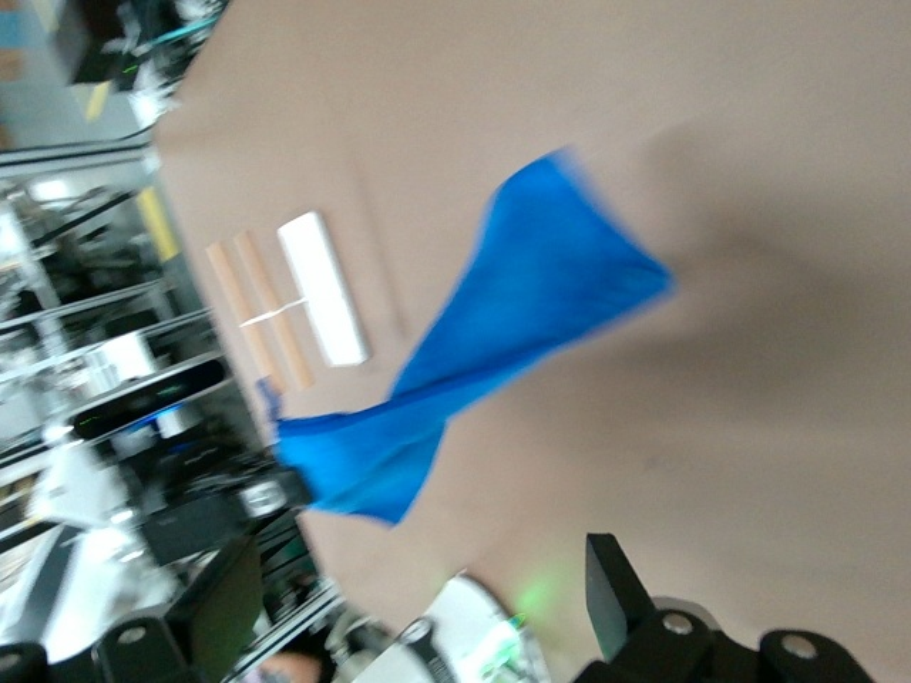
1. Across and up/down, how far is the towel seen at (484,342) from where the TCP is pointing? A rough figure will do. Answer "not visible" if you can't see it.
right by 0.03 m / up by 0.04 m
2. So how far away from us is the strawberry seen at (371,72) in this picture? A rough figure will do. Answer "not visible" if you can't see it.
not visible
